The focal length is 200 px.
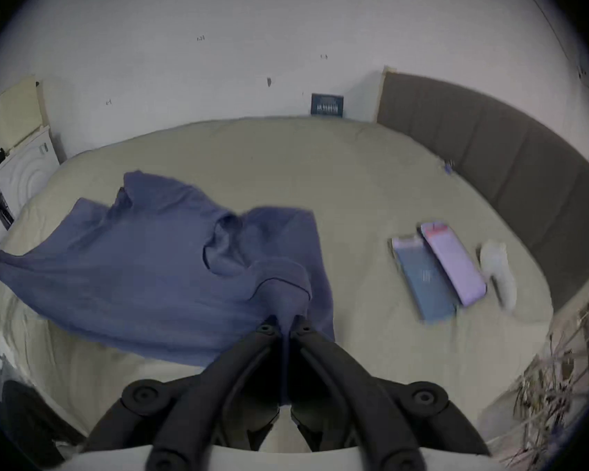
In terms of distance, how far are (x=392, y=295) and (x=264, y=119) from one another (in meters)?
0.883

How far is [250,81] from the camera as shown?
762 mm

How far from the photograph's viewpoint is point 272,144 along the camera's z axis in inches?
21.08

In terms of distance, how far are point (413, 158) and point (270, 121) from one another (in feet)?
1.968

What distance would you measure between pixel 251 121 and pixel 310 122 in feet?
0.851

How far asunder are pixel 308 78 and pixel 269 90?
210 mm

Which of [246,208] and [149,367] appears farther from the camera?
[246,208]

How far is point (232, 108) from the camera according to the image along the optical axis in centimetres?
84.1

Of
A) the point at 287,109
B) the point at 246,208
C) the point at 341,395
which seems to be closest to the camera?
the point at 341,395

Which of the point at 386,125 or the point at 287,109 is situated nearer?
the point at 386,125

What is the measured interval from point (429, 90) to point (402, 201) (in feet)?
1.775

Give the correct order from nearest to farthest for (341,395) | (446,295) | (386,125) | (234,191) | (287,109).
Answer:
(341,395), (446,295), (234,191), (386,125), (287,109)

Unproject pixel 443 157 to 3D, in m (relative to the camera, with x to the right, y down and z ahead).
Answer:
(0.475, -0.242, 0.477)

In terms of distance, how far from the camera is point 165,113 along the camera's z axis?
777 millimetres

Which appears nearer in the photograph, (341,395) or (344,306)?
(341,395)

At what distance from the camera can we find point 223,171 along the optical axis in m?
0.409

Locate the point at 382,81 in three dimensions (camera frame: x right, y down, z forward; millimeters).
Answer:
(468, -799, 749)

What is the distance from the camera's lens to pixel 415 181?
0.404 meters

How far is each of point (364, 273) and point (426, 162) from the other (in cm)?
46.1

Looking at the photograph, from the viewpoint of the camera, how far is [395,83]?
65.5 cm

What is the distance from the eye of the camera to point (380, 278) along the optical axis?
239 mm

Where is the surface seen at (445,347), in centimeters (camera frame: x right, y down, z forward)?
(18.4, 13.6, 16.7)

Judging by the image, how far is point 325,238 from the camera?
0.283m
